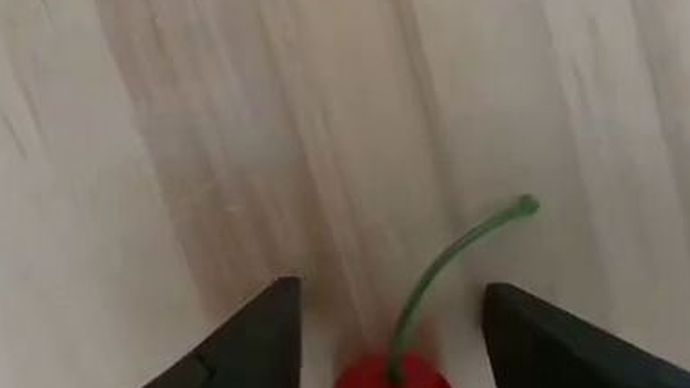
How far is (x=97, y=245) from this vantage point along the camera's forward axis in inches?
4.37

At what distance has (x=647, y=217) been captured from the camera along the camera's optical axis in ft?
0.350

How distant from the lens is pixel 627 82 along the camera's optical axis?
10.3 centimetres

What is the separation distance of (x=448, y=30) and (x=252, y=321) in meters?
0.059

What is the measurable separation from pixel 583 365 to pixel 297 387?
44 mm

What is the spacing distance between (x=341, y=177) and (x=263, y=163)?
0.048ft

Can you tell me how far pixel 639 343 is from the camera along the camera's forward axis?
0.362 ft

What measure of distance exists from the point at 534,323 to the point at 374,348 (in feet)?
0.115

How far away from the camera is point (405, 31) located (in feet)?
0.338

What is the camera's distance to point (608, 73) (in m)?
0.103

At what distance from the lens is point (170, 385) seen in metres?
0.065

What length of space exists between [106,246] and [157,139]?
0.076 ft

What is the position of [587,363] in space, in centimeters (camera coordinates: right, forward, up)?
(3.0, 7.4, -2.1)

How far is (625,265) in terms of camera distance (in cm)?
10.8

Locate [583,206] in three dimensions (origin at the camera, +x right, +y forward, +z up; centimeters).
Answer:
(4.3, 10.7, -0.2)

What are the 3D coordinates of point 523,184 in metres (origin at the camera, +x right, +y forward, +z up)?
(0.032, 0.106, 0.002)

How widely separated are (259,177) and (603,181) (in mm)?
62

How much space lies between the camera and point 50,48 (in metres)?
0.106
